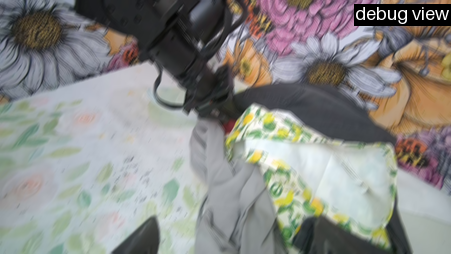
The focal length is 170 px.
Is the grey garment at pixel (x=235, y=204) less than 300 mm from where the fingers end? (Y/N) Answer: Y
